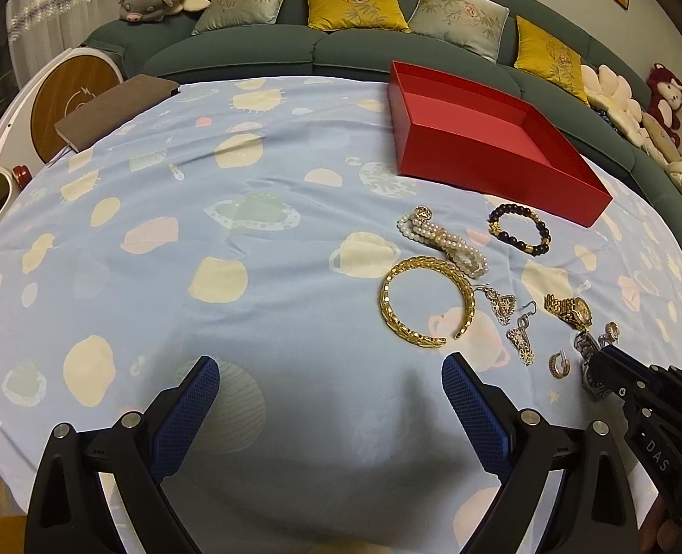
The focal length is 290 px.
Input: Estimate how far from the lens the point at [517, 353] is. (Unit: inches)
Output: 5.7 in or so.
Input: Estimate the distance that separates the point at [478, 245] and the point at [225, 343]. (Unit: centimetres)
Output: Estimated: 17.6 cm.
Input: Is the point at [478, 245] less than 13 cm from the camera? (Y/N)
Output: N
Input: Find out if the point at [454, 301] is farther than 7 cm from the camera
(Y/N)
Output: Y
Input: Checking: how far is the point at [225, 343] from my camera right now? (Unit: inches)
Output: Its depth is about 5.3 in.
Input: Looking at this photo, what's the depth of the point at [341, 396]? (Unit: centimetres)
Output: Roughly 12.8 cm from the viewpoint.
